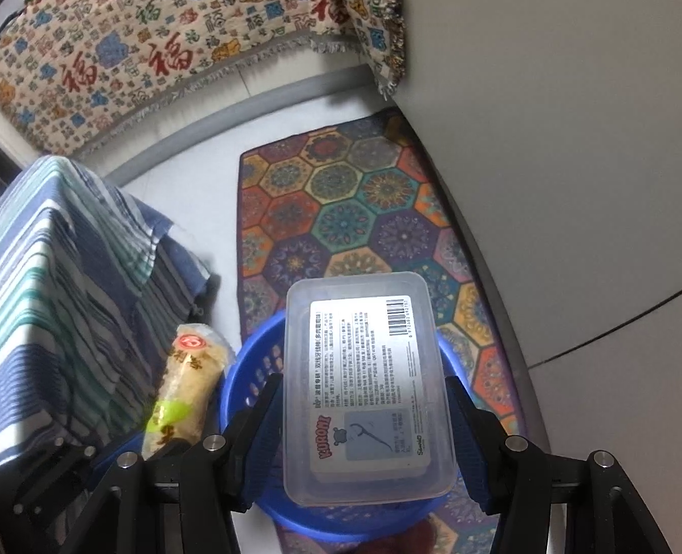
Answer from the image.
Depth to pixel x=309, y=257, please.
The depth is 64.5 cm.

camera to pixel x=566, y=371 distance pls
Somewhere near 27.8 cm.

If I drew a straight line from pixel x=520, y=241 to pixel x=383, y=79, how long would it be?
I'd say 44.0 cm.

